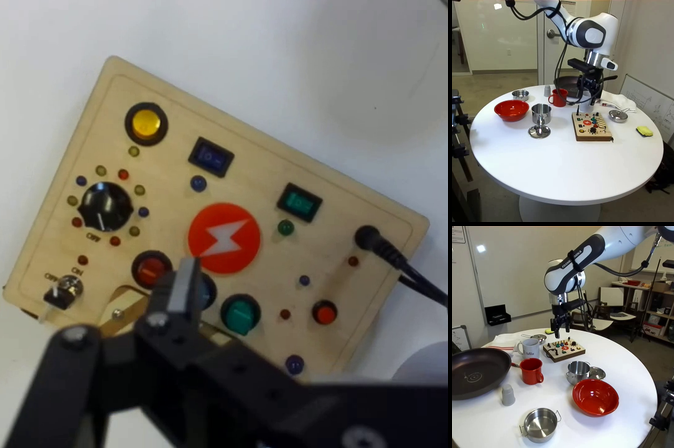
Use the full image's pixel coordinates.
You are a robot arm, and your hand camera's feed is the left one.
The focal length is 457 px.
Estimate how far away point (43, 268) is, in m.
0.25
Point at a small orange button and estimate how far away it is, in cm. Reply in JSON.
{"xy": [325, 314], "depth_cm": 25.0}
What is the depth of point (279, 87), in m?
0.26
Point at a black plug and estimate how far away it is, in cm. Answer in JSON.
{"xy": [368, 239], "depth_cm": 24.0}
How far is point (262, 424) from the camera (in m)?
0.08
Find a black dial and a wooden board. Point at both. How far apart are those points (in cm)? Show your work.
Black dial: pixel (106, 206), depth: about 24.0 cm
Wooden board: pixel (250, 168), depth: about 24.4 cm
Gap across the image: about 7.9 cm
Depth gap = 24.4 - 24.0 = 0.4 cm
Total distance = sqrt(gap across the image^2 + depth gap^2) = sqrt(7.9^2 + 0.4^2) = 7.9 cm
